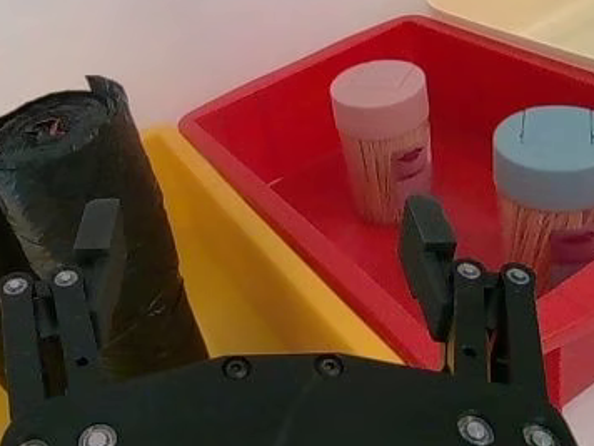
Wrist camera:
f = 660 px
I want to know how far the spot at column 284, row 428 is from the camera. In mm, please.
112 millimetres
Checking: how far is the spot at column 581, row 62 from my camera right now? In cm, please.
37.0 centimetres
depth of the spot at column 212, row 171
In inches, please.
14.2 inches
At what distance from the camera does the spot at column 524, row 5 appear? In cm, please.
54.6 centimetres
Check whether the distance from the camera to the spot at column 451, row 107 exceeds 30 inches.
No
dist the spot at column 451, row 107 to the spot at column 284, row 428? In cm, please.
38.2 centimetres
